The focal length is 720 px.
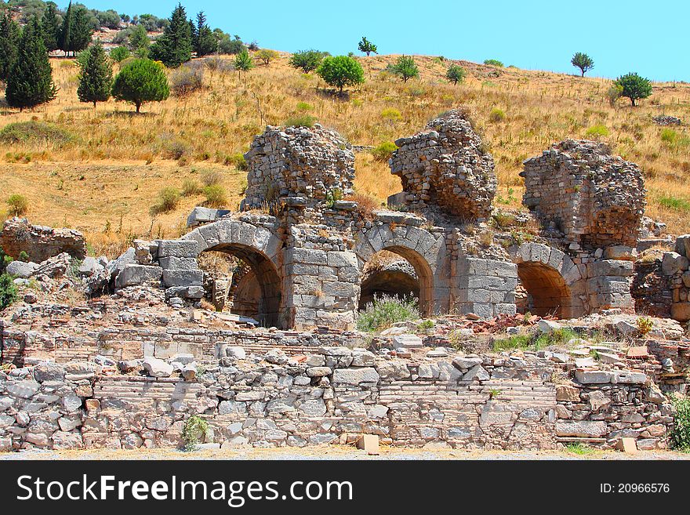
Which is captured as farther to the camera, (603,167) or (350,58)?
(350,58)

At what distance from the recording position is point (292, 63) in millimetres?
56281

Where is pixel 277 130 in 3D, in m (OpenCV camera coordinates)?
(-1.50, -2.83, 16.09)

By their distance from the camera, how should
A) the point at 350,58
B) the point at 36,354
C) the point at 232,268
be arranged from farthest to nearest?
the point at 350,58, the point at 232,268, the point at 36,354

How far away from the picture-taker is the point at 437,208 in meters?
17.5

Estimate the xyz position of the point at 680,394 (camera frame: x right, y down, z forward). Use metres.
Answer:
(4.13, 1.69, 8.87)

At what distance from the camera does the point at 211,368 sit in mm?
7133

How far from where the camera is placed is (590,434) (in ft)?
26.6

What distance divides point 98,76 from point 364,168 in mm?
19079

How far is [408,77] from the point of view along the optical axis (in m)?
54.3

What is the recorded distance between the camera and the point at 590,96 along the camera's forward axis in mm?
53469

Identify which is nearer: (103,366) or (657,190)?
(103,366)

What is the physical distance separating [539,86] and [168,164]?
37.1 meters

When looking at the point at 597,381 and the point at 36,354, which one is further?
the point at 36,354

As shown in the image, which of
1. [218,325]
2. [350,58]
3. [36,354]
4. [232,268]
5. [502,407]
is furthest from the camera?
[350,58]

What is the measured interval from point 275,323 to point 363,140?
2287cm

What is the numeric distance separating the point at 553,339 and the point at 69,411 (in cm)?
660

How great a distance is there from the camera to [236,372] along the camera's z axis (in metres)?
7.09

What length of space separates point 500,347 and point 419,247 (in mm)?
6631

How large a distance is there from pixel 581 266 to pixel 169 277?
10.4 meters

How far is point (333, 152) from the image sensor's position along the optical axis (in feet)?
53.2

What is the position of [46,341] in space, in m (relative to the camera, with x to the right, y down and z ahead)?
(-4.75, 1.33, 11.48)

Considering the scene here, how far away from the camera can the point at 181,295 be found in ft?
46.5
